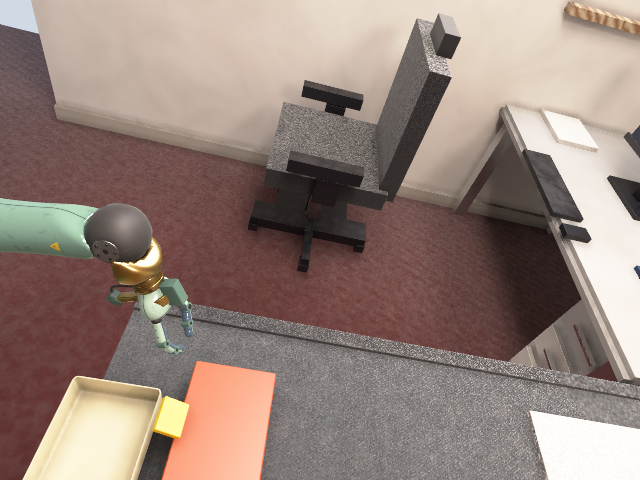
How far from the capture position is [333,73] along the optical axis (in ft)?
7.263

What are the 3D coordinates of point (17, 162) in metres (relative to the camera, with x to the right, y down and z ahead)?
(-1.572, -0.403, 2.202)

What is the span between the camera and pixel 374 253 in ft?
7.687

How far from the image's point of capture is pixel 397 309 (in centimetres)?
211.6

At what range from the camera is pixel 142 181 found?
2.313m

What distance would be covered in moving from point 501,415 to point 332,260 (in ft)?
4.242

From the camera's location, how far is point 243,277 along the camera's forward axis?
2036 millimetres

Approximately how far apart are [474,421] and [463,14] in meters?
1.787

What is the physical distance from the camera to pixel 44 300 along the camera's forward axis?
68.33 inches

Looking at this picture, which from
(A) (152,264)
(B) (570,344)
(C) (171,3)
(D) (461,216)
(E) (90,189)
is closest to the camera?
(A) (152,264)

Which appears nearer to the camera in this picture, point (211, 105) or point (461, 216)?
point (211, 105)

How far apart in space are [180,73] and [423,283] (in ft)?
5.652

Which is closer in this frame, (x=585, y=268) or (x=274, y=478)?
(x=274, y=478)

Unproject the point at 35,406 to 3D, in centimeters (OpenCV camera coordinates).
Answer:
(-98.8, 57.8, 147.2)

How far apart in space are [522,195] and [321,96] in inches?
58.81

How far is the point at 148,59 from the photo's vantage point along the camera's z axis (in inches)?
87.70

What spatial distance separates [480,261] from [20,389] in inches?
89.55

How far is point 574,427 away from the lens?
1.053m

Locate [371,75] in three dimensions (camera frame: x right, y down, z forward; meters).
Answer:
(0.268, -0.857, 2.207)

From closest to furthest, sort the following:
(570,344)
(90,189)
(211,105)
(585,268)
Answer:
(585,268) → (570,344) → (90,189) → (211,105)

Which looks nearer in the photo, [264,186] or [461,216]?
[264,186]

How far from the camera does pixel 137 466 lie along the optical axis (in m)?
0.761

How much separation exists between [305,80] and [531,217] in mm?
1751
